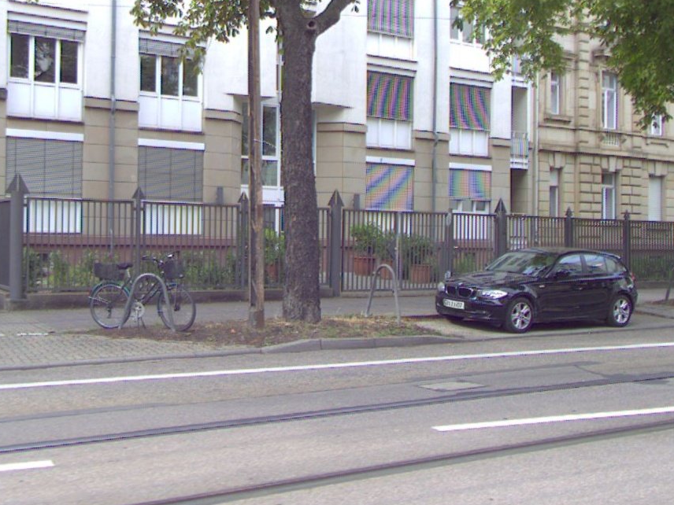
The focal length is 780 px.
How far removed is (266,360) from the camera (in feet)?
30.6

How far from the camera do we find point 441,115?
28.4 metres

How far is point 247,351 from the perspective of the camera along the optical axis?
1018 centimetres

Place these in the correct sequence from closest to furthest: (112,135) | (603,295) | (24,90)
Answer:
(603,295)
(24,90)
(112,135)

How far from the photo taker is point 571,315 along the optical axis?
16367mm

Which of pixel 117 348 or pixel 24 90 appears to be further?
pixel 24 90

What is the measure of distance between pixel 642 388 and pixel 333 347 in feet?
12.9

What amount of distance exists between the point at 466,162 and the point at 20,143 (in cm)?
1634

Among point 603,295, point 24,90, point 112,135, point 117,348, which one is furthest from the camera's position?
point 112,135

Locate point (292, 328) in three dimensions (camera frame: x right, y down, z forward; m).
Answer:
(-0.68, 1.08, 11.65)

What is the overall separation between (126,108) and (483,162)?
46.6ft

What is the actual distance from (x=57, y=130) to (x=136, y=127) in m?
2.33

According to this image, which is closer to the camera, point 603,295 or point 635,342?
point 635,342

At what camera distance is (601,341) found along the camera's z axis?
39.0ft

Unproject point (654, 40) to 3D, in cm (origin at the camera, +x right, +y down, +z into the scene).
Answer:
(696, -460, 1897)

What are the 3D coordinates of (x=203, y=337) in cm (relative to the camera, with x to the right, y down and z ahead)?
(-190, 117, 1091)

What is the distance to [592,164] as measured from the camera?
33.5m

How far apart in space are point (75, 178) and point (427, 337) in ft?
39.2

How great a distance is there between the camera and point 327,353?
33.3ft

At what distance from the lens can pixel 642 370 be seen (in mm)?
9201

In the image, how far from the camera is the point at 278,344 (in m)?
11.1

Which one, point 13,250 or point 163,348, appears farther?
point 13,250

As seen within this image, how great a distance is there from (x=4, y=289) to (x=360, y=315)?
6565 millimetres
